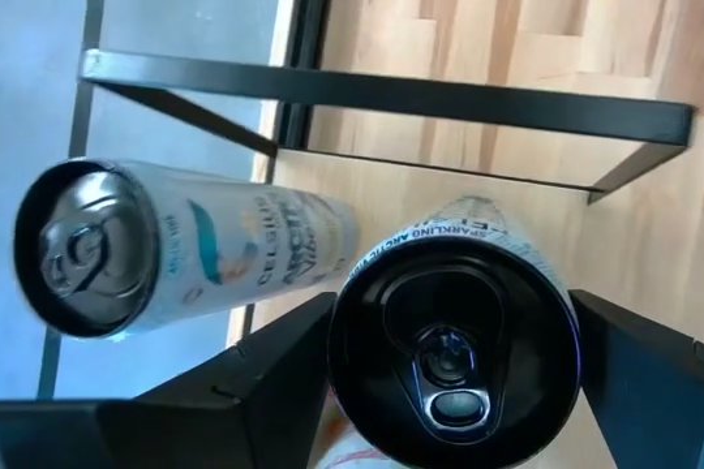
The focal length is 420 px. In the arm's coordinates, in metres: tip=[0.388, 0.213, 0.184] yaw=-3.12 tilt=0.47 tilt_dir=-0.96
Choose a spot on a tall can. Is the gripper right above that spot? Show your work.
Tall can: pixel (155, 245)
Where the gripper would land: (453, 311)
Error right in the picture ≈ -0.082 m
Error up in the picture ≈ 0.017 m
Picture right, in the arm's axes = (cos(yaw), sin(yaw)) = (cos(-3.12), sin(-3.12)) = (-1.000, -0.022)
Picture up, in the arm's axes = (-sin(yaw), cos(yaw)) = (0.022, -1.000)
Move = error right × picture right + error up × picture up = -0.082 × (-1.000, -0.022) + 0.017 × (0.022, -1.000) = (0.082, -0.015) m
Target = tip + move = (0.388, 0.213) + (0.082, -0.015) = (0.470, 0.198) m
Distance to move = √(0.082² + (-0.015)²) = 0.083 m
Lined up (within 0.02 m)? 0.083 ≥ 0.02, so no
